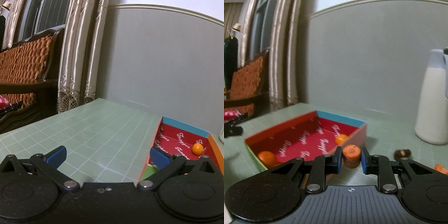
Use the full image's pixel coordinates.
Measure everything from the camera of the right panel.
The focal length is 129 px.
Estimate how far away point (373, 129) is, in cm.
41.2
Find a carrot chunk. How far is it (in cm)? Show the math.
Position in the image: (351, 155)
Edge pixels: (351, 144), (351, 168)
Size in pixels = 168 - 144 = 24 px
Actual size ≈ 2.4 cm
Depth = focal length × actual size / size in pixels = 129 × 2.4 / 24 = 12.9 cm
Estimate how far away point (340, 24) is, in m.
0.500
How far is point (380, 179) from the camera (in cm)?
6.5
